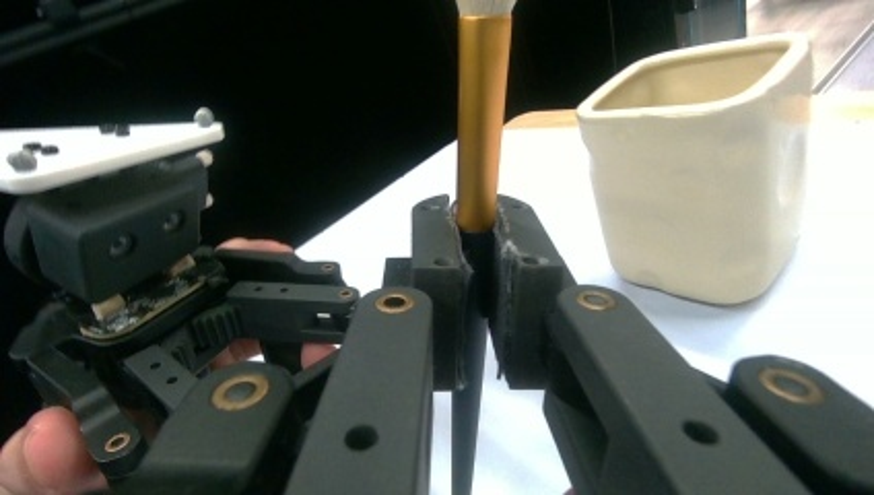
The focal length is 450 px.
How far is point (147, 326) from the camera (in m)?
0.147
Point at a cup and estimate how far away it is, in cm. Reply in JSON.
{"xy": [699, 176], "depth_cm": 18.6}
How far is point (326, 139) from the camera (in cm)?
99.0
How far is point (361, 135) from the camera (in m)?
1.027
